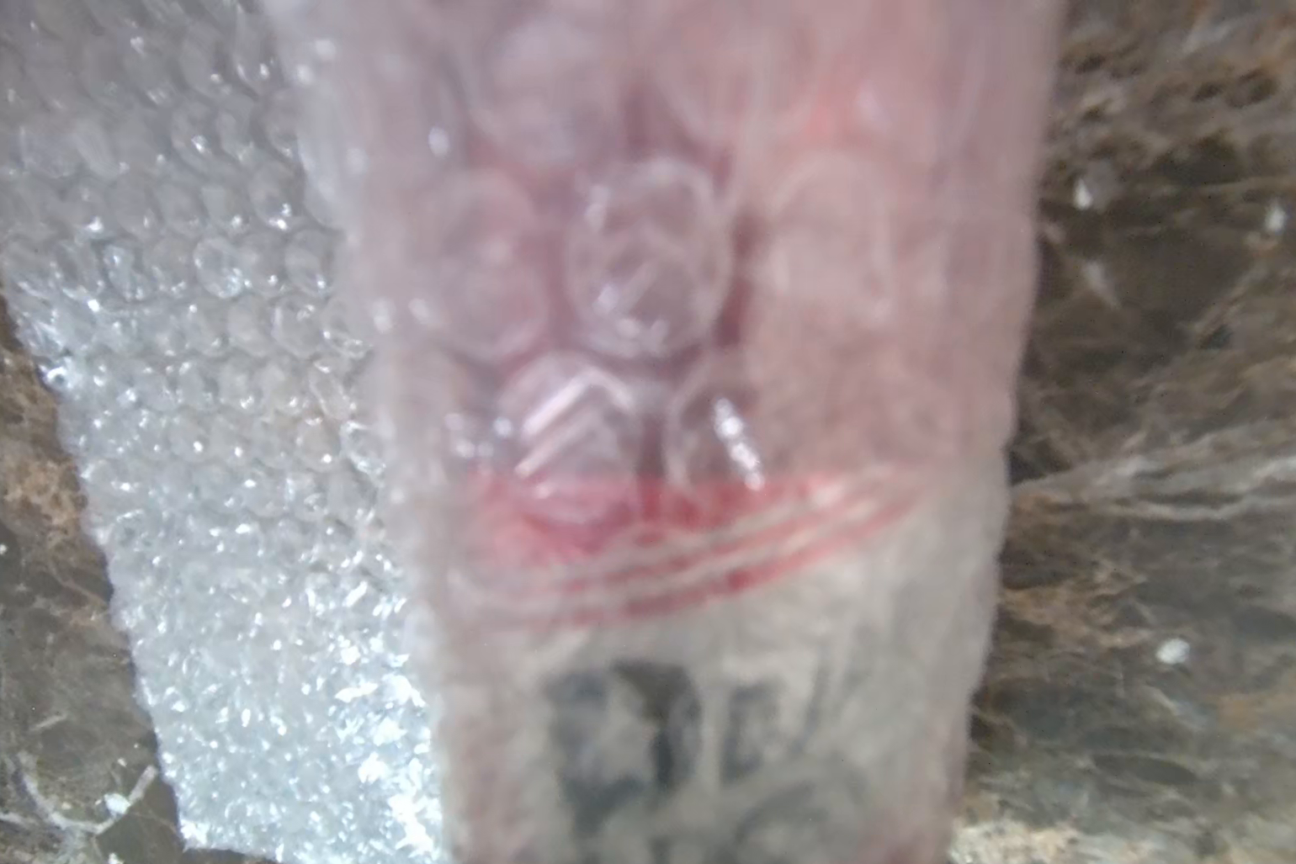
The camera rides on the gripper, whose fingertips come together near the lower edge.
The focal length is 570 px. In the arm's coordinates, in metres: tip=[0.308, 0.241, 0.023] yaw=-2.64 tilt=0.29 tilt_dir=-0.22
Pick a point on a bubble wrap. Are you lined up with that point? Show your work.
Bubble wrap: at (156, 219)
Where the gripper would land: (726, 763)
Gap right in the image ≈ -0.107 m
Gap up in the image ≈ 0.093 m
Image right, in the arm's axes = (cos(yaw), sin(yaw)) = (cos(-2.64), sin(-2.64)) = (-0.877, -0.481)
Image up, in the arm's axes = (-sin(yaw), cos(yaw)) = (0.481, -0.877)
Move = gap right × image right + gap up × image up = -0.107 × (-0.877, -0.481) + 0.093 × (0.481, -0.877) = (0.139, -0.030) m
Target = tip + move = (0.308, 0.241) + (0.139, -0.030) = (0.447, 0.211) m
Distance to move = √(0.139² + (-0.030)²) = 0.142 m
Lined up (within 0.02 m)? 0.142 ≥ 0.02, so no
